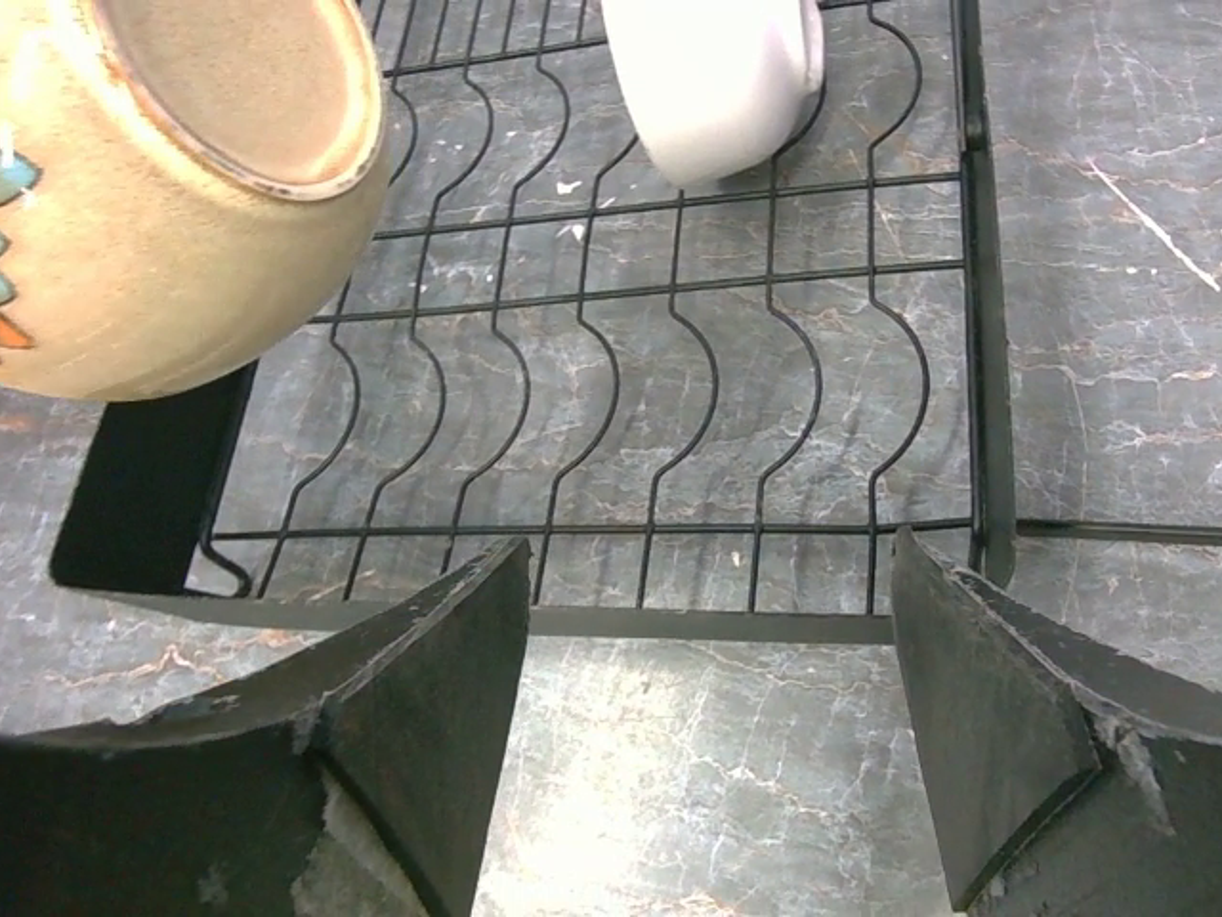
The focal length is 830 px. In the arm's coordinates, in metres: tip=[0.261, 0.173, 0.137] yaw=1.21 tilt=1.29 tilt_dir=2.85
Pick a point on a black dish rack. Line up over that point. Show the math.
Black dish rack: pixel (646, 377)
Spot straight below the gripper: (766, 621)
Offset right in the image ≈ -0.055 m
Offset up in the image ≈ 0.108 m
Image right, in the arm's axes = (cos(yaw), sin(yaw)) = (cos(1.21), sin(1.21)) = (0.353, 0.936)
Image up, in the arm's axes = (-sin(yaw), cos(yaw)) = (-0.936, 0.353)
Move = offset right * image right + offset up * image up = -0.055 * (0.353, 0.936) + 0.108 * (-0.936, 0.353) = (-0.121, -0.013) m
Target = tip + move = (0.261, 0.173) + (-0.121, -0.013) = (0.140, 0.160) m
Distance to move = sqrt((-0.121)^2 + (-0.013)^2) = 0.122 m
Lined up already (within 0.02 m)? 0.122 >= 0.02, so no
